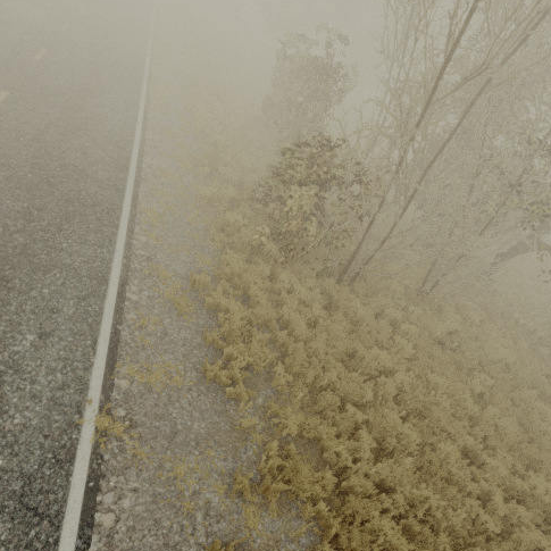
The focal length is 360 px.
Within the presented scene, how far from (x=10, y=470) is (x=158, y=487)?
71.5 inches

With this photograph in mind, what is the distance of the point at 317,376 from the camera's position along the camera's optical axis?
7852mm

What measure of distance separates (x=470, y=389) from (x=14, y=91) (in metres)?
15.4

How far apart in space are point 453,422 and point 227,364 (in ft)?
17.2

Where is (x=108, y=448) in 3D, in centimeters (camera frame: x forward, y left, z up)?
(498, 238, -248)

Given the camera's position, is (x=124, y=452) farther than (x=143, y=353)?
No

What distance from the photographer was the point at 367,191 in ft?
29.9

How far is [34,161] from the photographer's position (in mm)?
8954

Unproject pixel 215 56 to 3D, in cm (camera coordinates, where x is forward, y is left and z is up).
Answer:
(2598, 411, 1478)

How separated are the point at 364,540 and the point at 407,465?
187cm

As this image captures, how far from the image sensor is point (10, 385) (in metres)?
4.94

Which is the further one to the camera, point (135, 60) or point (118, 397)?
point (135, 60)

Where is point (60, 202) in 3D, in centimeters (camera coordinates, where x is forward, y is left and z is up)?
(826, 482, 159)

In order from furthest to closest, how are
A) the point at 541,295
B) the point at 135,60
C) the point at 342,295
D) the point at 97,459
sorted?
the point at 135,60 → the point at 541,295 → the point at 342,295 → the point at 97,459

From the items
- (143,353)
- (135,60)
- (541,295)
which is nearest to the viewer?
(143,353)

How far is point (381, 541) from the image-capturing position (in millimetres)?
5196

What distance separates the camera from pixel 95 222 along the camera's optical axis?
830 cm

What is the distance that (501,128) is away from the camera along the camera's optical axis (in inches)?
452

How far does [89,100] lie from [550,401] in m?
17.5

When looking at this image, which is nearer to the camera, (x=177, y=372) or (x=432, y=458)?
(x=177, y=372)

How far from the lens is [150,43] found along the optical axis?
71.6 feet

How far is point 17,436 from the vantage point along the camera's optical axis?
4512mm

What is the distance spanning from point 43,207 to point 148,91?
34.1 feet
